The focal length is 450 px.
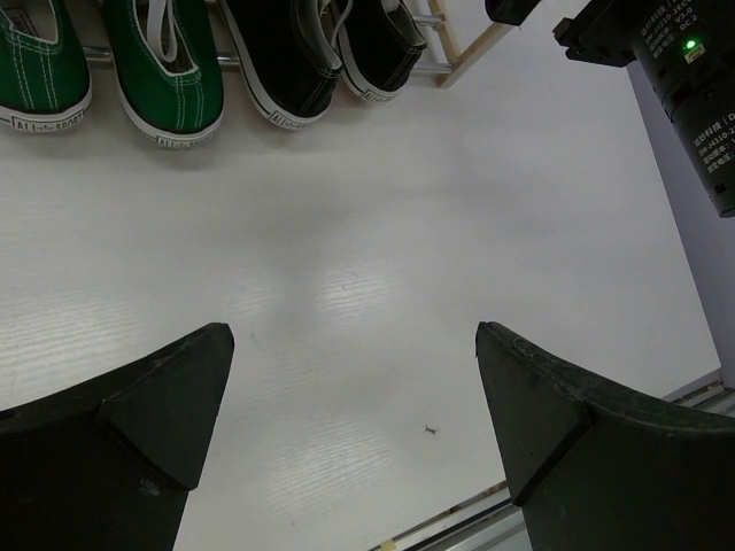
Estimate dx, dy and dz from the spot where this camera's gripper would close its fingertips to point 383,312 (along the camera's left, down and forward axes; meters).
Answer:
(-0.017, 0.012, 0.261)

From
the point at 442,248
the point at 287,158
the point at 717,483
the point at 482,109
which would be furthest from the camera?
the point at 482,109

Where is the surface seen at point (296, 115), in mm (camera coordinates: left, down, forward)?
(57, -128, 344)

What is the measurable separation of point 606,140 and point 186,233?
590 millimetres

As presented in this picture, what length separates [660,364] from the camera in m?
0.591

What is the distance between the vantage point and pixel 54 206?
30.7 cm

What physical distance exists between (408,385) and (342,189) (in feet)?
0.620

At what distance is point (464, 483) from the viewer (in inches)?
16.29

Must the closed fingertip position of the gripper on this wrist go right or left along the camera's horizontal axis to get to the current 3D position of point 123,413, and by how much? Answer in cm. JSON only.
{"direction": "left", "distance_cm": 4.2}

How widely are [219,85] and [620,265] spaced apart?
1.753 ft

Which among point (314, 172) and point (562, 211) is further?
point (562, 211)

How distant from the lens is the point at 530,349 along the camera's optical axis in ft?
0.371

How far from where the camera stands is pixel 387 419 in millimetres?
391

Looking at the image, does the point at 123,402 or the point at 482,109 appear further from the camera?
the point at 482,109

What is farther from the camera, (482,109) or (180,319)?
(482,109)

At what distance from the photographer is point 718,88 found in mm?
174

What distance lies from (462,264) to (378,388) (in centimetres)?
16.0

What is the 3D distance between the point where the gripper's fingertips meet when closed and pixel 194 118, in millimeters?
221

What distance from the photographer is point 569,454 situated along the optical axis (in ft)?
0.274

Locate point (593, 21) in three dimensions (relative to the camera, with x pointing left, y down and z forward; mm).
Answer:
(-104, -122, 207)

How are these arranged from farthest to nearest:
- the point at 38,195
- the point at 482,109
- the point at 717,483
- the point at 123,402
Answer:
the point at 482,109 > the point at 38,195 > the point at 123,402 > the point at 717,483

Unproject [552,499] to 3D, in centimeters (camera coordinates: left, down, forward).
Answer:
(-3.7, 4.5, 9.1)

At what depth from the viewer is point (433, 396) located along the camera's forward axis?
1.369 feet

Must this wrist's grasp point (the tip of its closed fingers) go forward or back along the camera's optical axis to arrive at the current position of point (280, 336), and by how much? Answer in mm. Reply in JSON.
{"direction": "forward", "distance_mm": 212}

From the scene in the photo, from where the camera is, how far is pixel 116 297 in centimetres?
31.3

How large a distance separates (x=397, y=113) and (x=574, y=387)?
428 mm

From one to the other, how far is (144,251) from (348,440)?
0.217 metres
